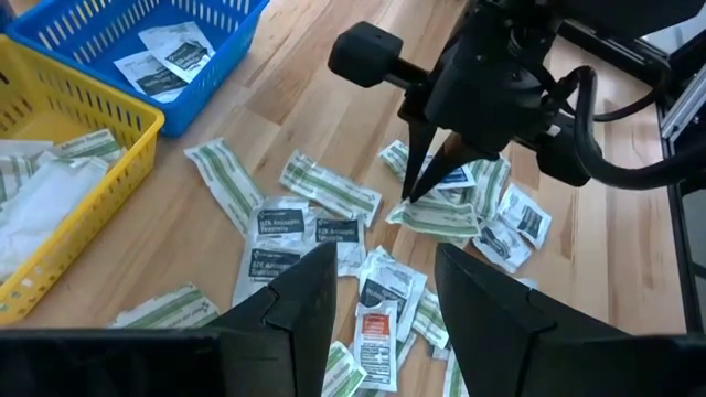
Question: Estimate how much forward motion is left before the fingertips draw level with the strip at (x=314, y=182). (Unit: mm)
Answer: Roughly 194 mm.

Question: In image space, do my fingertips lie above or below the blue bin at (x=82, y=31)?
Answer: Below.

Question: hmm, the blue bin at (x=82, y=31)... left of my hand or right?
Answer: Left.

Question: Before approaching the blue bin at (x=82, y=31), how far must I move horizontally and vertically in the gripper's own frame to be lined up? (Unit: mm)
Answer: 216 mm left / 85 mm up.

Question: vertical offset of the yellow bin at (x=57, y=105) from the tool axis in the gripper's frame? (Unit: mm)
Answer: 34 mm up.

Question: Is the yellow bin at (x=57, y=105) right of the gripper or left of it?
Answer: Left.

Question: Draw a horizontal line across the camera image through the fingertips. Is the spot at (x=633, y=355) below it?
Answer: Yes.

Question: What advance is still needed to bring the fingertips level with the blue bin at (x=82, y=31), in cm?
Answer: Roughly 19.6 cm.

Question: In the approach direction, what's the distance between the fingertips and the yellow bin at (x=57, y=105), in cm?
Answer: Roughly 16.5 cm.

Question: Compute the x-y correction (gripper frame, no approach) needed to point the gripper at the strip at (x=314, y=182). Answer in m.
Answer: 0.045 m left / 0.033 m down.

